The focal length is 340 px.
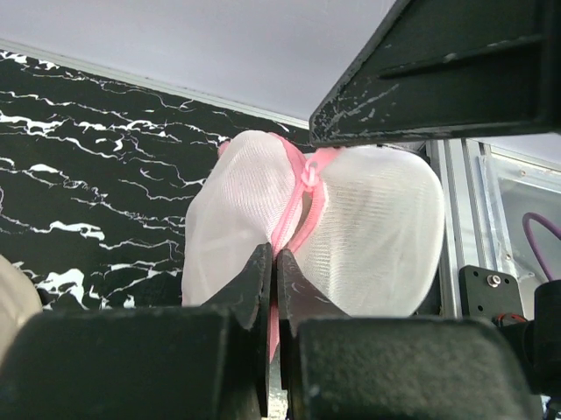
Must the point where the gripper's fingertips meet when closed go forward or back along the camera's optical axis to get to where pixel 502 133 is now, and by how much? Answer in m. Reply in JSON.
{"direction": "back", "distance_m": 0.050}

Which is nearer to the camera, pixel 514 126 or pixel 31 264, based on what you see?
pixel 514 126

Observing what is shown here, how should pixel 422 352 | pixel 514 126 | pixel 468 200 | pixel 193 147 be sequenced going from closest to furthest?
1. pixel 422 352
2. pixel 514 126
3. pixel 193 147
4. pixel 468 200

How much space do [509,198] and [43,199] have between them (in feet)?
1.881

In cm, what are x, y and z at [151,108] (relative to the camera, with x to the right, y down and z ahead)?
(-16.2, -12.9, 42.1)

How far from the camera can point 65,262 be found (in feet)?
1.039

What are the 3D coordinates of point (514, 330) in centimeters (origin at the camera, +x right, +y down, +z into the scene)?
(21.5, 10.8, 31.2)

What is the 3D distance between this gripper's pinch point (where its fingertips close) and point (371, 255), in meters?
0.066

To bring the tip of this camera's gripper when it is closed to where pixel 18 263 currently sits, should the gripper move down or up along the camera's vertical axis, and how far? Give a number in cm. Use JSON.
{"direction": "down", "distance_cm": 2.7}

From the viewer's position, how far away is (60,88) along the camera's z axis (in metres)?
0.408

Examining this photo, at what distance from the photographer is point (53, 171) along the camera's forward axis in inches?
14.05

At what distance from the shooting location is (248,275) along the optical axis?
10.9cm

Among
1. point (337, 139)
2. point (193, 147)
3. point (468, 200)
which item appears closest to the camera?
point (337, 139)

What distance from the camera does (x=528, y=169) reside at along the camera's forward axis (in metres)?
0.504

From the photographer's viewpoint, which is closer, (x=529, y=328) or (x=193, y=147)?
(x=529, y=328)

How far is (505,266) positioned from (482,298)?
0.067 metres

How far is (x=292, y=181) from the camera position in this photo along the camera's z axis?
0.525 ft

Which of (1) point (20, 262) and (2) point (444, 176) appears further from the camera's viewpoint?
(2) point (444, 176)

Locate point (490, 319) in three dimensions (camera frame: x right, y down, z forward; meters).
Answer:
(0.226, 0.115, 0.366)

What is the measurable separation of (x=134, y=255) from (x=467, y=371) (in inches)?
13.49

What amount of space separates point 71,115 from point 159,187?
14.2cm

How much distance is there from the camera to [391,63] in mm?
117

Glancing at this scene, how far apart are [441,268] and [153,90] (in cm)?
42.0

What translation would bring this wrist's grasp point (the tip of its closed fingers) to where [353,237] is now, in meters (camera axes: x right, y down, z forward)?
(0.041, -0.006, 0.036)

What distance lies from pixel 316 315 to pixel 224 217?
0.107m

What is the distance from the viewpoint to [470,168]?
1.594 feet

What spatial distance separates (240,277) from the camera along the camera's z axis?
107 mm
